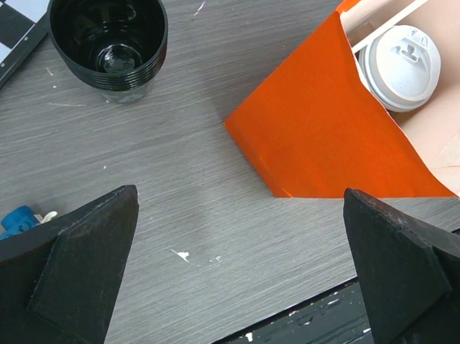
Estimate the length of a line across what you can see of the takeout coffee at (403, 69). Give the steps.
True size ≈ 8.0 cm
Opposite edges: (380, 35), (426, 101)
Size in pixels = √((426 − 380)² + (101 − 35)²) = 80 px
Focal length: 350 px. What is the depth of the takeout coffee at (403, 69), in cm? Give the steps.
Distance = focal length × true size ÷ size in pixels = 350 × 8.0 ÷ 80 = 35.0 cm
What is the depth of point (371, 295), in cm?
11.7
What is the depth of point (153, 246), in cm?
37.7
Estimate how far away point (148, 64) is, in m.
0.27
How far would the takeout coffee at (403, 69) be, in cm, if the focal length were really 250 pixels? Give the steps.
Distance = focal length × true size ÷ size in pixels = 250 × 8.0 ÷ 80 = 25.0 cm
